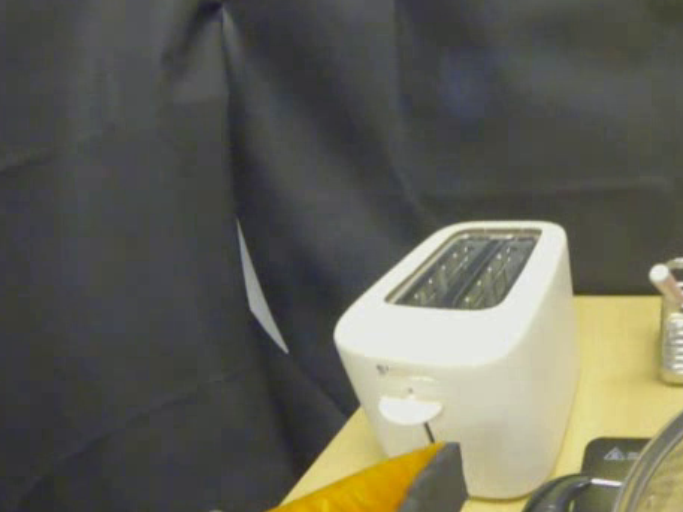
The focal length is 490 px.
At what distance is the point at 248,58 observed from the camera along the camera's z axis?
2.299ft

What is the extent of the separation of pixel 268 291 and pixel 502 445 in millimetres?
618

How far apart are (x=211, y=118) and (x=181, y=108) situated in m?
0.054

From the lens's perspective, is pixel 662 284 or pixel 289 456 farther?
pixel 289 456

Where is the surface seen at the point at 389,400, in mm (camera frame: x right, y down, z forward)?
(22, 99, 282)

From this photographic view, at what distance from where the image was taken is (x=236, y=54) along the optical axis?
0.703 m

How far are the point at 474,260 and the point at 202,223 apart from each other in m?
0.444

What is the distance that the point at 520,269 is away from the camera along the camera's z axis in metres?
0.338

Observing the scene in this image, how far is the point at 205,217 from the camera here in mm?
684

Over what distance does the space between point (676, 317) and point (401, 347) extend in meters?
0.284

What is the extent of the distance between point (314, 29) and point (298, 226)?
329 mm

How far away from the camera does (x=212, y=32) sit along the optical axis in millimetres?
670

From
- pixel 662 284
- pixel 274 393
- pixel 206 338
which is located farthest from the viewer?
pixel 274 393

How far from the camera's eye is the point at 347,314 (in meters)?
0.318

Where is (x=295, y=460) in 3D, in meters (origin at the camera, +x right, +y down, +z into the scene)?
(-0.118, 0.382, 0.759)

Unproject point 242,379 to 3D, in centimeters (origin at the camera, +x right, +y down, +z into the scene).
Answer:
(-17.0, 21.0, 72.1)

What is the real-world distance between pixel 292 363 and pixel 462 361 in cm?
61.4

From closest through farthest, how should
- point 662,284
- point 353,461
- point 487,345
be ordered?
point 487,345 < point 662,284 < point 353,461

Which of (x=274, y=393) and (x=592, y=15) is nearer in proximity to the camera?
(x=592, y=15)

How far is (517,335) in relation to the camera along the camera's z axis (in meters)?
0.261

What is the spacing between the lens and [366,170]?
0.686m

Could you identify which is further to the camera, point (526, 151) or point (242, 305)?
point (242, 305)

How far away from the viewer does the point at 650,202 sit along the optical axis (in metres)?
0.495
